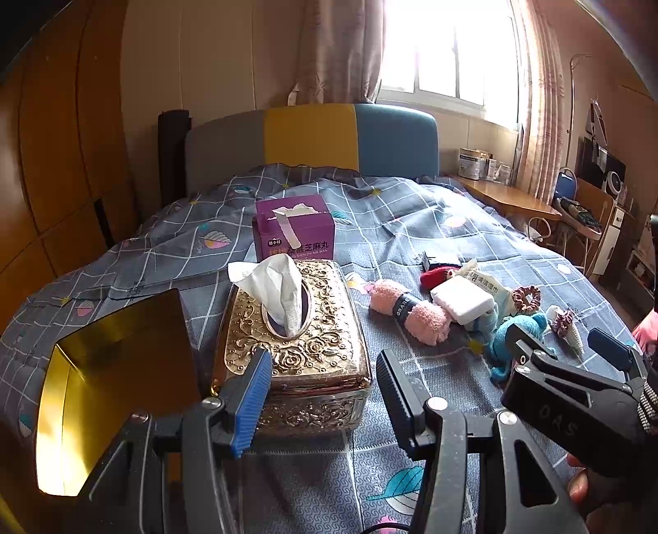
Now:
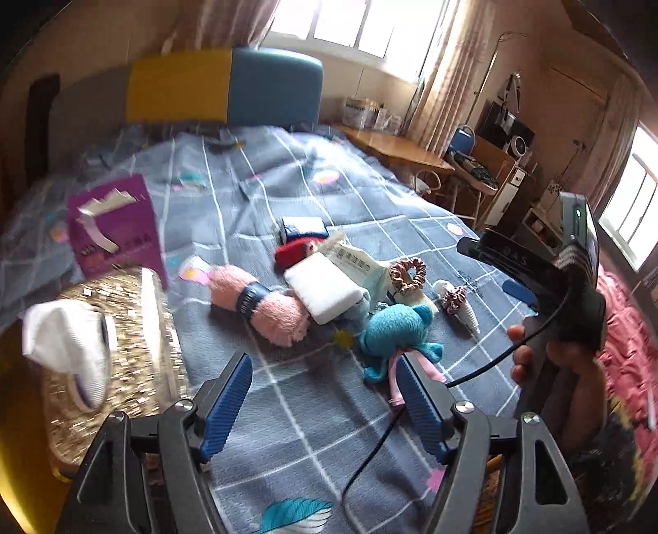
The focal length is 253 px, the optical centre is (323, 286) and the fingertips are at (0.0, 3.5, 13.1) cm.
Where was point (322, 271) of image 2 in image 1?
[463, 284]
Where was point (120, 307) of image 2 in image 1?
[318, 281]
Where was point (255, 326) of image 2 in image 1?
[407, 327]
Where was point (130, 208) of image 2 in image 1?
[316, 217]
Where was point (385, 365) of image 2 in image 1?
[508, 365]
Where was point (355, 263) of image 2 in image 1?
[486, 285]
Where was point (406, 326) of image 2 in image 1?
[526, 330]
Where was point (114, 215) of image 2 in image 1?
[302, 219]
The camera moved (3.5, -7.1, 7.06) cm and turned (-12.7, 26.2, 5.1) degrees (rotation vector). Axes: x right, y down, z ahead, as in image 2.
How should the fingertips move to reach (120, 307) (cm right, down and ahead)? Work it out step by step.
Same point in image 1: (318, 281)
Lens distortion: too large to triangulate
Estimated depth ≈ 14.6 cm
Right of the camera ≈ -15.3 cm
Down from the camera ≈ 1.6 cm
From the fingertips = (right, down, depth) − fingertips = (-15.3, 1.6, 14.6) − (0.0, 3.5, 13.1) = (-15.3, -1.9, 1.5) cm
Between the fingers? no
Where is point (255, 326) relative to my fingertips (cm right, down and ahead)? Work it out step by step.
Same point in image 1: (407, 327)
Lens distortion: small
With the camera's turn undone = (407, 327) rotated by (12.7, -26.2, -5.1) degrees = (288, 267)
Disparity in y = 267 − 326 = -59 px
Pixels from centre = 267 − 286 = -19 px
Depth = (focal length × move down − pixels from centre × move ahead) / disparity = (253 × (-7.1) − (-19) × 7.06) / (-59) = (-1796.3 − (-134.14)) / (-59) = -1662.16 / (-59) = 28.2 cm
Right of the camera ≈ -7.9 cm
Down from the camera ≈ 4.7 cm
From the fingertips = (right, down, depth) − fingertips = (-7.9, 4.7, 28.2) − (0.0, 3.5, 13.1) = (-7.9, 1.2, 15.1) cm
Between the fingers? no
